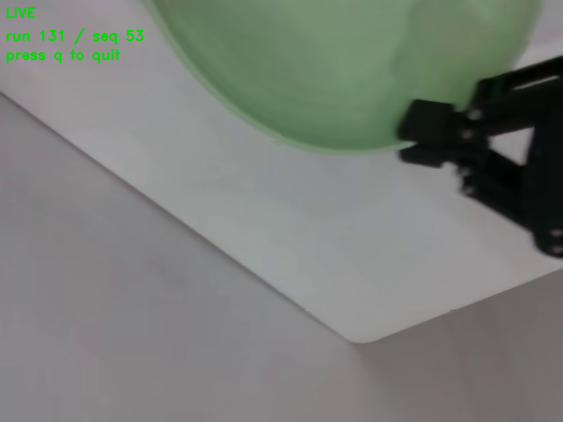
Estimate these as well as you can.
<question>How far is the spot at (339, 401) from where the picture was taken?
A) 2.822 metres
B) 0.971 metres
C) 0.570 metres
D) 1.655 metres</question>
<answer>C</answer>
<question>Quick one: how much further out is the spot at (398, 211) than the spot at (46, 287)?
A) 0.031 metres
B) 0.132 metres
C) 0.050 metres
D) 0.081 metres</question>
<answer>B</answer>
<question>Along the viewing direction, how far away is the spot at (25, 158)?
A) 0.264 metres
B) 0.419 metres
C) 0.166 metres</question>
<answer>B</answer>
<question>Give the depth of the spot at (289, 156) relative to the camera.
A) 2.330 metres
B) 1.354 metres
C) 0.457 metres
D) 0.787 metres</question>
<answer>C</answer>
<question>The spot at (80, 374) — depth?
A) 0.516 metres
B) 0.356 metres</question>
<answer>B</answer>
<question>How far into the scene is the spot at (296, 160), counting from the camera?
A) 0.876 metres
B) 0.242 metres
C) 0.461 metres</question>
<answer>C</answer>
